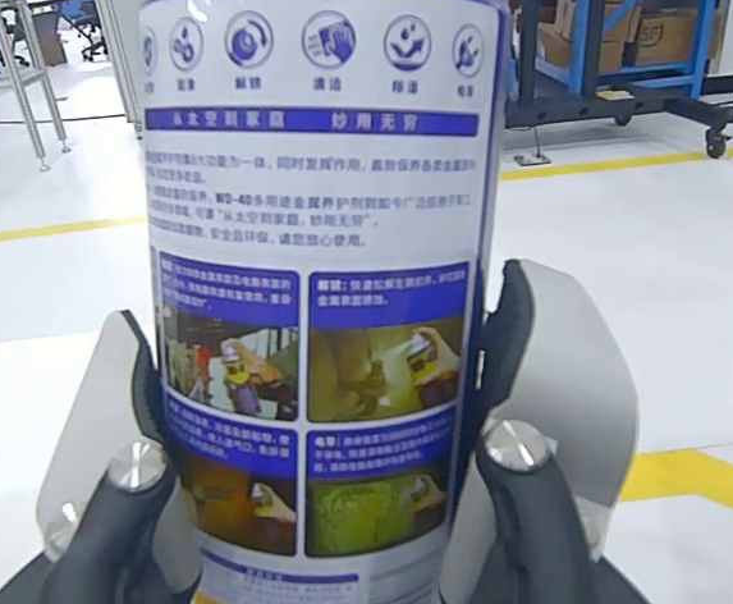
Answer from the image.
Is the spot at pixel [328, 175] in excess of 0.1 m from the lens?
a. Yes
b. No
b.
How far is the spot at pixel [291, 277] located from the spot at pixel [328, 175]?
0.015 m
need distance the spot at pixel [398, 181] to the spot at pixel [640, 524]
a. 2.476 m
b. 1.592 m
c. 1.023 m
c.
